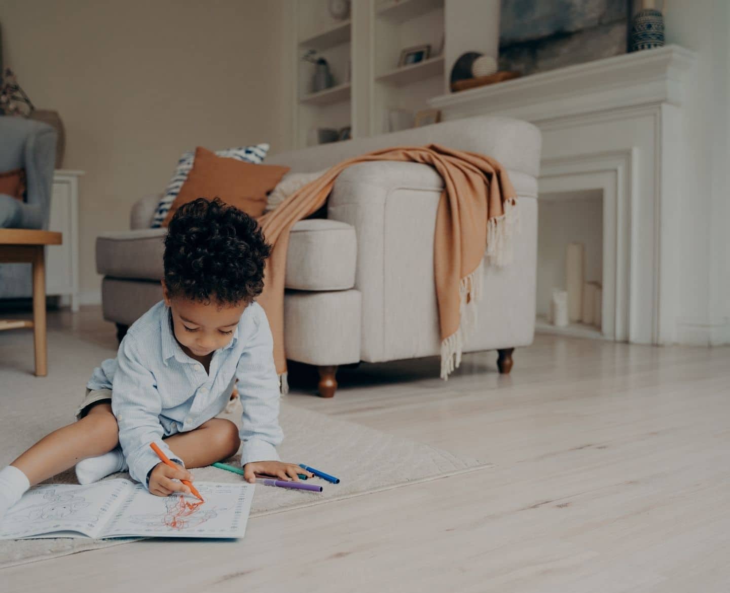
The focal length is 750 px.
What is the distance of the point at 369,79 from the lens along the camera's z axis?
4941 millimetres

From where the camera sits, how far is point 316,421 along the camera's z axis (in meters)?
1.62

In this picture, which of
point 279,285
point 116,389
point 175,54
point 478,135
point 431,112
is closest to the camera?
point 116,389

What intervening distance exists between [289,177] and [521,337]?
101 centimetres

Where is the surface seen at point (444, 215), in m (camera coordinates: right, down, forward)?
(0.23, -0.23, 2.14)

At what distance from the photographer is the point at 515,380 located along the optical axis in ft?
7.39

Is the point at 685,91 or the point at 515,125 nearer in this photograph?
the point at 515,125

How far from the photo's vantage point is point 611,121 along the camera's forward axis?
3.28 m

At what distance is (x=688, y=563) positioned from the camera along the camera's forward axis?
89cm

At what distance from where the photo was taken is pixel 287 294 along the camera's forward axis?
205 cm

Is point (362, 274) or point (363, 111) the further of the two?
point (363, 111)

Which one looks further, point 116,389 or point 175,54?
point 175,54

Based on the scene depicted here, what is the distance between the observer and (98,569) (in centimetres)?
86

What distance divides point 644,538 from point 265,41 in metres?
5.49

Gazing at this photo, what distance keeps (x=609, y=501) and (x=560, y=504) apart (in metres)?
0.08

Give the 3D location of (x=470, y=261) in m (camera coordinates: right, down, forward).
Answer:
(0.30, -0.10, 2.11)

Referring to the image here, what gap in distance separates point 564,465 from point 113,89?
4657 mm

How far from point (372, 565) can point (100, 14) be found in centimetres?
506

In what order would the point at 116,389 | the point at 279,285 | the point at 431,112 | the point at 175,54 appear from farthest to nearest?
the point at 175,54, the point at 431,112, the point at 279,285, the point at 116,389

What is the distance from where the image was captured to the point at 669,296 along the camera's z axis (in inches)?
123

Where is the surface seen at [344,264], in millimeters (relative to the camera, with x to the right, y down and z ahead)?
(-54, -83, 1967)

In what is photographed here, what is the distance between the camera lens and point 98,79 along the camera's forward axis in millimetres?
5070

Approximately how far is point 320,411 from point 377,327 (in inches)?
13.5
